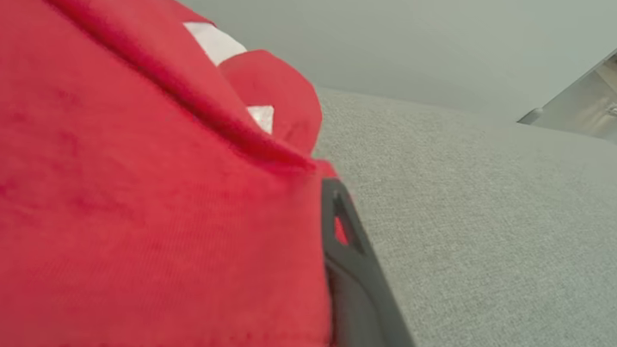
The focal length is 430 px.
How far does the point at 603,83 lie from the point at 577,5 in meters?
3.08

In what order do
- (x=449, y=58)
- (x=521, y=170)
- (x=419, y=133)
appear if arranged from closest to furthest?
(x=419, y=133) < (x=521, y=170) < (x=449, y=58)

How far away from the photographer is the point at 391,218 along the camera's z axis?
240 millimetres

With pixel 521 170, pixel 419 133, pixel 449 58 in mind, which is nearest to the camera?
pixel 419 133

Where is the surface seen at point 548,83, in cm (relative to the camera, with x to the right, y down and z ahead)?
(54.4, -20.4, 94.5)

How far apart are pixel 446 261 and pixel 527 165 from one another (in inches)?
8.47

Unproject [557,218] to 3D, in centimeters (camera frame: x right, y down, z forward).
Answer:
(21.1, 3.8, 35.9)

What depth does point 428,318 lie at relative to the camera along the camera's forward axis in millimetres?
207

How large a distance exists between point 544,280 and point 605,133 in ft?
8.43

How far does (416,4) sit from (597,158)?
33.3 cm

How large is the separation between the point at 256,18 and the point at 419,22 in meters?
0.26

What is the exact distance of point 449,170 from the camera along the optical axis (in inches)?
12.22

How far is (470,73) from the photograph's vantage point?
0.81 metres

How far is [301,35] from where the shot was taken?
0.59m

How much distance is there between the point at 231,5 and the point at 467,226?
1.275 ft

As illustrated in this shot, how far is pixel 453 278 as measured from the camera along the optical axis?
23.4 cm

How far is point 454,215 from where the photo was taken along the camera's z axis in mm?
273

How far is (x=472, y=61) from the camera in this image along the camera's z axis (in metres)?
0.78

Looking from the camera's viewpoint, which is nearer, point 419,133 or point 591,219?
point 419,133

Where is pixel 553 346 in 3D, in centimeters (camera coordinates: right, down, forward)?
(14.1, 9.9, 24.4)

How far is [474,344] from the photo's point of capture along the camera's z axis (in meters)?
0.21
